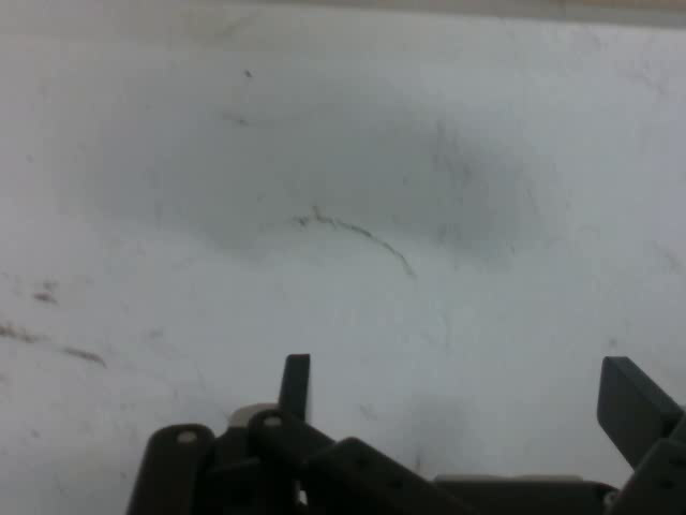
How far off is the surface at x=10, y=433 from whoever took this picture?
25.7 centimetres.
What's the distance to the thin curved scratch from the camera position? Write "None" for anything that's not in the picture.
25.4 centimetres.
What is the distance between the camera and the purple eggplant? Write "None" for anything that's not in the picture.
None
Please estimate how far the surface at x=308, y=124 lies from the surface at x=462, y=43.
6.6 centimetres.
